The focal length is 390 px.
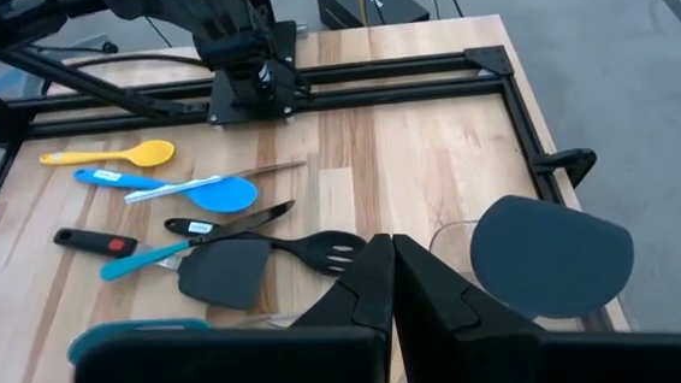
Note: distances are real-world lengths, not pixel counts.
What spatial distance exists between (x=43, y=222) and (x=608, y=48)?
7.046ft

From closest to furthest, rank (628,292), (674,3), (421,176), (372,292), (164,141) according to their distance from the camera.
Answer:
1. (372,292)
2. (421,176)
3. (164,141)
4. (628,292)
5. (674,3)

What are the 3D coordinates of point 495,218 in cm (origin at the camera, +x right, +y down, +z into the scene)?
(13.5, 2.3, 33.5)

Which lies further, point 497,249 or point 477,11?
point 477,11

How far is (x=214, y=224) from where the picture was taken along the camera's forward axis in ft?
1.577

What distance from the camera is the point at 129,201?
1.687ft

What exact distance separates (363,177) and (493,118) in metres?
0.203

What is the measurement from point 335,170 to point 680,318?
1.280 m

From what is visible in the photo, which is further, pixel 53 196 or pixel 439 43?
pixel 439 43

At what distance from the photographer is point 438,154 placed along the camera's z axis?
0.513 meters

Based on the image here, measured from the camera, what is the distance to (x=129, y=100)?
547 millimetres

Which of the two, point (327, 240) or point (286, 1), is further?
point (286, 1)

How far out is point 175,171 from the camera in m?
0.541

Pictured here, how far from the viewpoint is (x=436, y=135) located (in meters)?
0.529

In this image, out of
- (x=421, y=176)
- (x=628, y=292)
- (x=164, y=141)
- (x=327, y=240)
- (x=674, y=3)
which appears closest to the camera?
(x=327, y=240)

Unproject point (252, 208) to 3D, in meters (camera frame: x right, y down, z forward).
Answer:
(-0.111, 0.022, 0.499)

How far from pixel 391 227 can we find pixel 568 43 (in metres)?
1.808

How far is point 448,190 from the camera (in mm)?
485

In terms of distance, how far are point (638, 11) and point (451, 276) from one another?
245.5 cm

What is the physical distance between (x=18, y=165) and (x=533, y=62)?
186.5 cm

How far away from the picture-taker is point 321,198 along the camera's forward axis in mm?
498

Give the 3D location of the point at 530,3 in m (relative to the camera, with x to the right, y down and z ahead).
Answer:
(0.980, -0.973, 1.945)

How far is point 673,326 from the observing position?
3.708 feet
